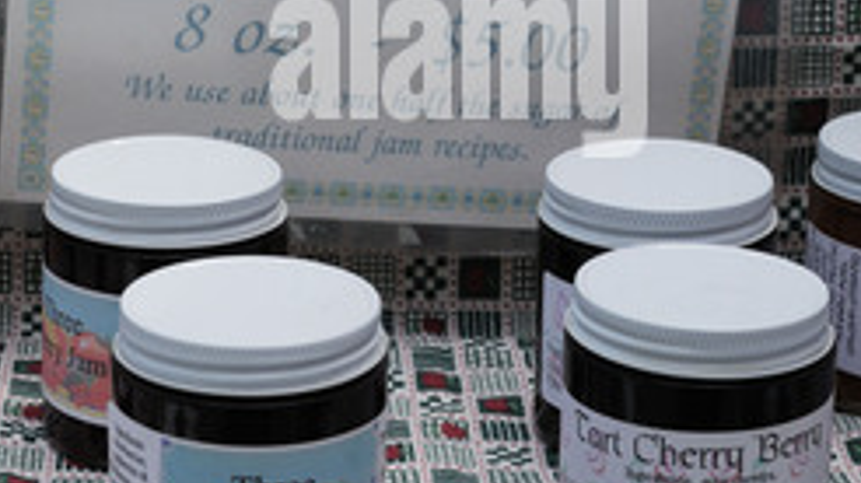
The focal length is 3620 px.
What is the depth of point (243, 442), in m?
0.817
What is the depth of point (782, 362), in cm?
83.2
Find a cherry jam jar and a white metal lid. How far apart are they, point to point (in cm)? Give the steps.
Cherry jam jar: at (698, 425), depth ≈ 82.5 cm
White metal lid: at (250, 327), depth ≈ 82.8 cm
Difference in the image plane ≈ 10.5 cm
Depth difference = 82.8 − 82.5 = 0.3 cm
Distance = √(difference in the image plane² + depth difference²) = √(10.5² + 0.3²) = 10.5 cm
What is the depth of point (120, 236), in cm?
89.2
